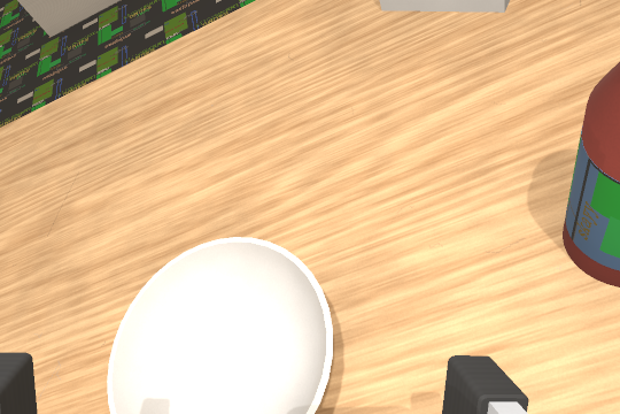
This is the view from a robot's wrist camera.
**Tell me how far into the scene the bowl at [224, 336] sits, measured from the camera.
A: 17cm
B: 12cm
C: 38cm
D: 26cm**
D

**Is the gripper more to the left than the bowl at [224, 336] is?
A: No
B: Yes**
A

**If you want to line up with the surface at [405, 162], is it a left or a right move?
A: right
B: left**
A

